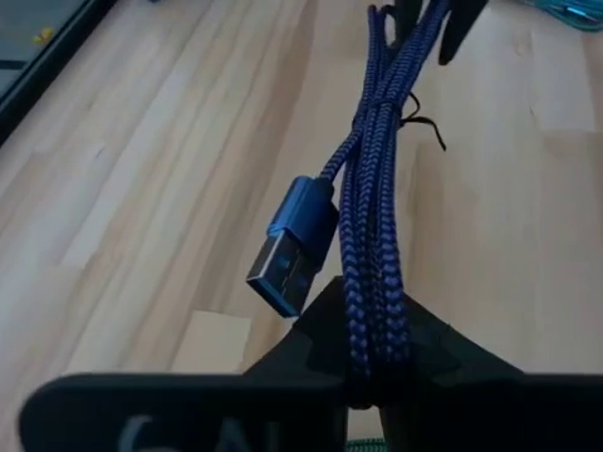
1. Could you estimate how far the blue USB plug @ <292, 245> is from the camera? Use a full sentence.
The blue USB plug @ <292, 245> appears at a camera distance of 10.1 cm.
2. Could you estimate how far the surface at <264, 147> is from the camera? Use a full sentence.
The surface at <264, 147> appears at a camera distance of 34.4 cm.
3. Could you estimate how far the surface at <373, 338> is from the camera? Use a full sentence.
The surface at <373, 338> appears at a camera distance of 8.5 cm.
4. Could you estimate how far the surface at <231, 283> is from the camera? Use a full sentence.
The surface at <231, 283> appears at a camera distance of 28.0 cm.
5. Could you estimate how far the surface at <367, 107> is from the camera? Use a full sentence.
The surface at <367, 107> appears at a camera distance of 11.7 cm.
6. Could you estimate how far the surface at <508, 313> is from the camera? Use a full sentence.
The surface at <508, 313> appears at a camera distance of 23.7 cm.
7. What's the distance from my viewpoint to the surface at <471, 304>? Use a full sentence.
The range from the camera to the surface at <471, 304> is 24.4 cm.
